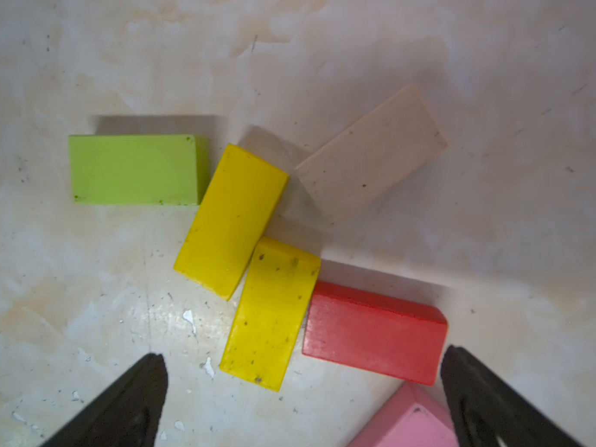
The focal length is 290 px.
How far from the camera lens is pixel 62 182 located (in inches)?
5.98

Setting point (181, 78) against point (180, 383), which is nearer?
point (181, 78)

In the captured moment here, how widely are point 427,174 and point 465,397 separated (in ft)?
0.279

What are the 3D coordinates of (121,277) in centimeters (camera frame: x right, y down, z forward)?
(-9.3, 2.6, 15.7)

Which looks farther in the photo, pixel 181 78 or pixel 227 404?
pixel 227 404

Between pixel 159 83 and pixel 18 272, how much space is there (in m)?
0.124

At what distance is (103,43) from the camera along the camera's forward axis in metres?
0.138

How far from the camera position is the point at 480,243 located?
0.139m

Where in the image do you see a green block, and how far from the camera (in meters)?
(135, 170), 0.132 meters

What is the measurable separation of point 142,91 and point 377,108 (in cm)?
11.3

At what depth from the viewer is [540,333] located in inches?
5.67

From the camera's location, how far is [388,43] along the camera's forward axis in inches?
5.00

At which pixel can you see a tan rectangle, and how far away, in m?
(370,153), 0.125 m

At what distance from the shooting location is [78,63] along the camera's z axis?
5.55 inches

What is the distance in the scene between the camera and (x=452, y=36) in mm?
124

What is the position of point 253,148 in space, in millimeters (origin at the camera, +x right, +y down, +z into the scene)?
(-22, -35, 141)

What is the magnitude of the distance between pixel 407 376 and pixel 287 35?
6.18 inches

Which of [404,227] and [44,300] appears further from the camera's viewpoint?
[44,300]

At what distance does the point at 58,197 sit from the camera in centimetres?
15.3
